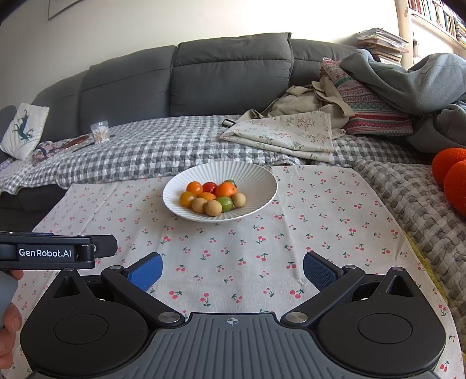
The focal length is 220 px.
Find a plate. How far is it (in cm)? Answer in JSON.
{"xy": [250, 175], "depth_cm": 45.7}
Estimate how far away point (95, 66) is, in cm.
96.6
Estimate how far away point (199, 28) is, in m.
0.960
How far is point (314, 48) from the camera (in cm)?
85.6
